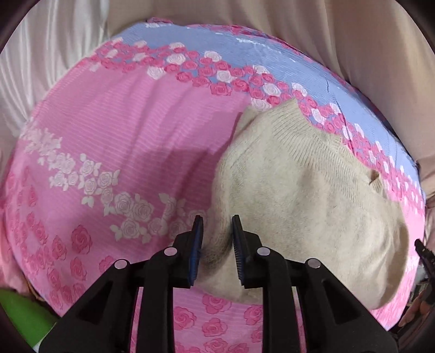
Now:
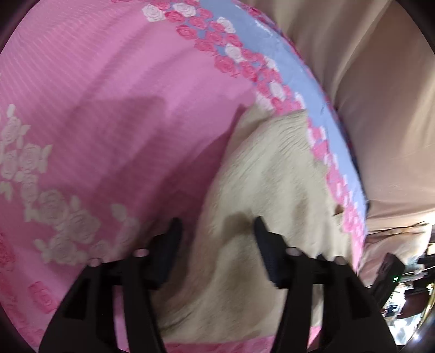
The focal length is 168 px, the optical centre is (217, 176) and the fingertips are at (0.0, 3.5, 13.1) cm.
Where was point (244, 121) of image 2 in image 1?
[242, 123]
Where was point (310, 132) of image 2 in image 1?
[318, 112]
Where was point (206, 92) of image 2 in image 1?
[209, 114]
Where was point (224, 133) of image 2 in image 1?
[229, 138]
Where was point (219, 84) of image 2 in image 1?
[218, 104]
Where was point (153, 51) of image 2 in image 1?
[165, 100]
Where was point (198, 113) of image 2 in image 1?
[206, 130]
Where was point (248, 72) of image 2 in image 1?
[240, 86]
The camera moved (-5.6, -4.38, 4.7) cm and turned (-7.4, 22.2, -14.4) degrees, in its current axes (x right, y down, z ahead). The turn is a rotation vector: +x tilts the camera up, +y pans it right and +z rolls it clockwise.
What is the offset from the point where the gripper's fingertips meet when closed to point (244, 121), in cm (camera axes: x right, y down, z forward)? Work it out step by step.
In image 1: (242, 123)
Lens distortion: small
Without the rotation = (242, 123) rotated by (7.4, -22.2, 14.4) degrees = (192, 98)
Shift in x = 192 − 244 = -52 px
Pixels from centre = 192 − 217 = -25 px
Depth = (focal length × move right − pixels from centre × move ahead) ÷ shift = (168 × (-5.6) − (-25) × 4.7) ÷ (-52) = (-940.8 − (-117.5)) ÷ (-52) = -823.3 ÷ (-52) = 15.8 cm
Right of the camera ≈ 2.7 cm
Down from the camera ≈ -5.5 cm
From the fingertips = (right, down, depth) − fingertips = (2.7, -5.5, 15.8) − (0.0, 3.5, 13.1) = (2.7, -9.0, 2.7) cm
Between the fingers? no
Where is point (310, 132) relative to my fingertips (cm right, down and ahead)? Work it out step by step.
In image 1: (318, 112)
Lens distortion: too large to triangulate
Depth by eye ≈ 26.6 cm
Right of the camera ≈ 17.2 cm
Down from the camera ≈ -8.0 cm
From the fingertips = (right, down, depth) − fingertips = (17.2, -8.0, 26.6) − (0.0, 3.5, 13.1) = (17.2, -11.5, 13.5) cm
Between the fingers? no
